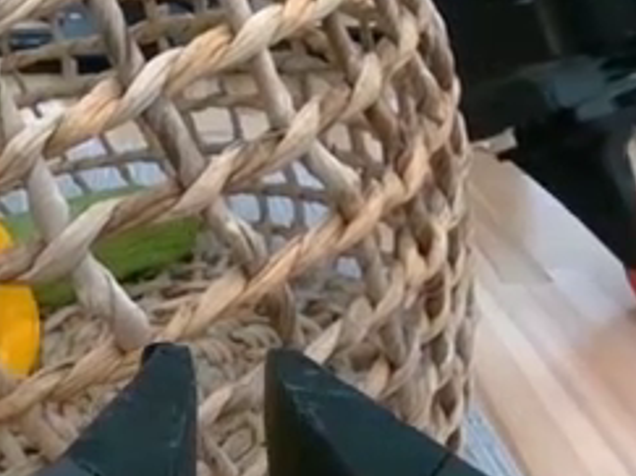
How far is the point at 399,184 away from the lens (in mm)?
160

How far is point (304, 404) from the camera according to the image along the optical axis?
0.295ft

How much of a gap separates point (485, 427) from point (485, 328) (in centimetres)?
7.0

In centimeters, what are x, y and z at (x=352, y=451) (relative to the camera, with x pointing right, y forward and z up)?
(0.3, 7.8, -1.9)

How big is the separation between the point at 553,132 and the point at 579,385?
111mm

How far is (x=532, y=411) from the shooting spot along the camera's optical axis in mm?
355

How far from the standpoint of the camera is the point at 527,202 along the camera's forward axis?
1.728 ft

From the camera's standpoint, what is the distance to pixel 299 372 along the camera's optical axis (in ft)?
0.324

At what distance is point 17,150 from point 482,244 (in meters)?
0.386

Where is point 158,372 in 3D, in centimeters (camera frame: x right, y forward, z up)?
(-1.8, 9.5, -1.5)

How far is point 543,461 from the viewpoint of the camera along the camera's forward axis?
330mm

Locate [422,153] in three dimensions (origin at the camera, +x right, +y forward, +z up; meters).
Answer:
(0.019, 0.168, 0.016)

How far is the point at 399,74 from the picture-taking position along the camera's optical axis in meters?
0.167

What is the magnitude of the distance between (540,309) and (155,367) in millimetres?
347

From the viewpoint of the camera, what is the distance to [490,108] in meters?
0.392

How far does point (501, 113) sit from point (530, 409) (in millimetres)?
126

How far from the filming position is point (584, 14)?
0.405 m

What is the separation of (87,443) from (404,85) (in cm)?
11.3
